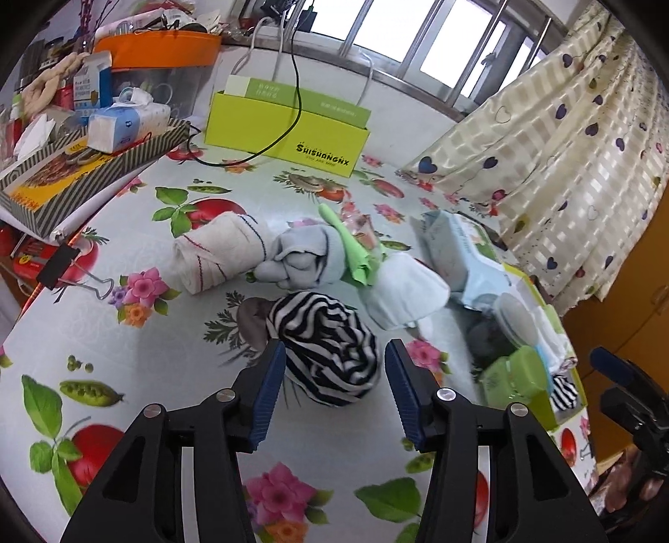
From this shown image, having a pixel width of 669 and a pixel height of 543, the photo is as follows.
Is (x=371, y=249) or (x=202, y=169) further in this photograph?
(x=202, y=169)

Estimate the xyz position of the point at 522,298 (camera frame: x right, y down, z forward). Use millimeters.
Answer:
(364, 34, 394)

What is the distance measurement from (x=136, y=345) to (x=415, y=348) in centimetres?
22.8

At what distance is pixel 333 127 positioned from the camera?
1.203 ft

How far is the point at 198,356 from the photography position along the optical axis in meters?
0.149

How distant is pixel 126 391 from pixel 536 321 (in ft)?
1.494

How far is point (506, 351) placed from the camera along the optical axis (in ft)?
0.689

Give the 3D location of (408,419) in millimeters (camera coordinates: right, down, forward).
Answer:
(27, 50, 80)

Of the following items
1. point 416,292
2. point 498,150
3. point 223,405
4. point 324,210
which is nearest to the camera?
point 223,405

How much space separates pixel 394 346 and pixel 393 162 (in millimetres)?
598

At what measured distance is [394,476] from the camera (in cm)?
13.5

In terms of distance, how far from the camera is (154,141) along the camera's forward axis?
271mm

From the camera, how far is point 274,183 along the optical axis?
0.332 m

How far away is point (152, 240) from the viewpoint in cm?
19.4

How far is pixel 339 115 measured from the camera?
1.160 ft

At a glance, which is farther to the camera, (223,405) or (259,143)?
(259,143)

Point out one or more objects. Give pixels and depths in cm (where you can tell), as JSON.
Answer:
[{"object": "binder clip", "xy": [59, 267]}, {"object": "green cloth", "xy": [353, 254], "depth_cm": 22.0}, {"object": "black-and-white striped sock roll", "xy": [326, 334], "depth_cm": 16.9}, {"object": "cream rolled towel", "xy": [218, 254], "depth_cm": 16.7}, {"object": "white sock", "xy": [402, 287], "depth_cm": 21.1}]

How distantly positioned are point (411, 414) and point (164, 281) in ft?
0.635
